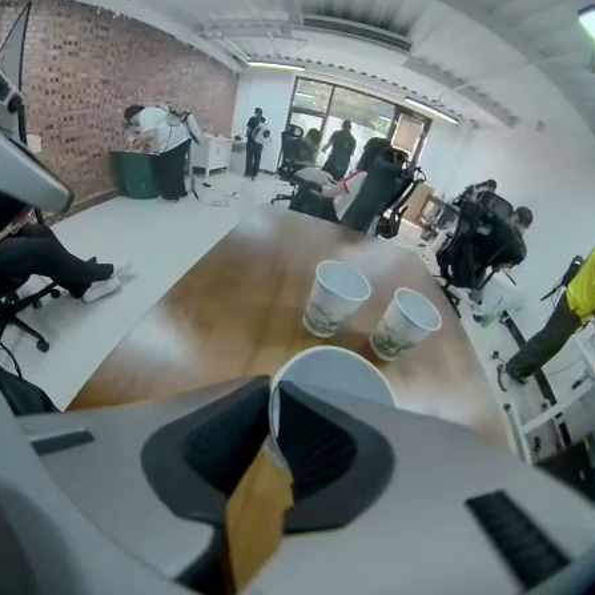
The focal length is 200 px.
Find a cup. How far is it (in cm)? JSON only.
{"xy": [328, 312], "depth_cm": 24.3}
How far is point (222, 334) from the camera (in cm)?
25.4
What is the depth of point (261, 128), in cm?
344.1
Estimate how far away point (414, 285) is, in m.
0.460
